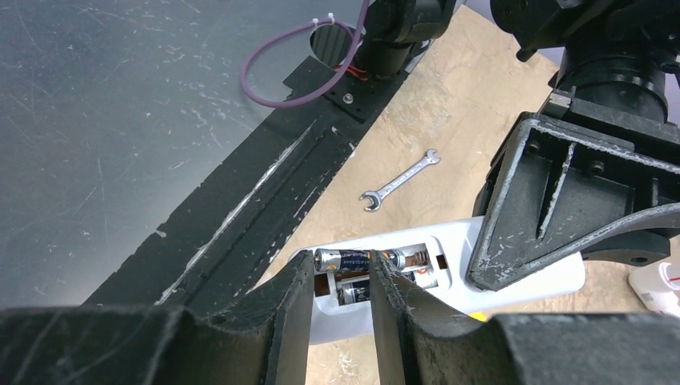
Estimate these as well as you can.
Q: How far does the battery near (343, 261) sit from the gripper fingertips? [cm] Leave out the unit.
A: 0.6
